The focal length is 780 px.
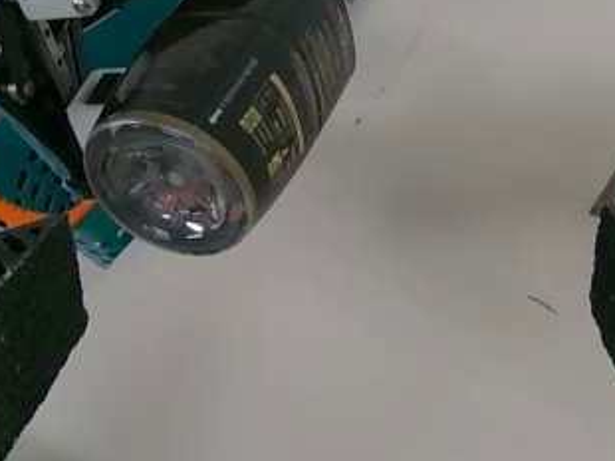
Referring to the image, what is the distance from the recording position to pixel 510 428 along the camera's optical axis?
0.411 m

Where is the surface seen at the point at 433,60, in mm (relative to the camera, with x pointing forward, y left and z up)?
(653, -107, 143)

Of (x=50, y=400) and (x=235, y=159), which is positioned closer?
(x=235, y=159)

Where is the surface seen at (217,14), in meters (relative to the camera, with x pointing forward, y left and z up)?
(0.281, 0.031, 0.076)

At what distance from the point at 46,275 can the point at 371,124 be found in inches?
21.44

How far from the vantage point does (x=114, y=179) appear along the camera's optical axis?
27.2cm

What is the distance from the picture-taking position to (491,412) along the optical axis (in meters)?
0.423

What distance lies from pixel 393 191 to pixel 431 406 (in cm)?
18.4

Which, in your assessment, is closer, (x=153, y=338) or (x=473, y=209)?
(x=473, y=209)

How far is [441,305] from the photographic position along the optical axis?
48.6cm

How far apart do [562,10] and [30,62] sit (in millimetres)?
443

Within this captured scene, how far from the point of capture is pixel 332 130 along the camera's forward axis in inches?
25.94

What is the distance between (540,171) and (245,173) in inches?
12.42

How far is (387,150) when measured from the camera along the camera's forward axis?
607 mm

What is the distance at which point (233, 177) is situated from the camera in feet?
0.840

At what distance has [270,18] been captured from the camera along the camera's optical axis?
0.281 meters

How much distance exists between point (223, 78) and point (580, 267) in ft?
0.918

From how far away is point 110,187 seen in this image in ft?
0.902

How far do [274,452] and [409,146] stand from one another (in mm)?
254

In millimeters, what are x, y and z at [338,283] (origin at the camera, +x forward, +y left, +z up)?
(543, -22, -37)

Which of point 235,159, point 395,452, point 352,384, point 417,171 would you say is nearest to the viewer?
point 235,159

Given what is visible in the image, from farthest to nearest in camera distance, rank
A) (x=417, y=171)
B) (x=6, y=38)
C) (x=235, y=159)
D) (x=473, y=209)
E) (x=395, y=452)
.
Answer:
(x=417, y=171)
(x=473, y=209)
(x=395, y=452)
(x=6, y=38)
(x=235, y=159)

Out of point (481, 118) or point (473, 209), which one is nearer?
point (473, 209)
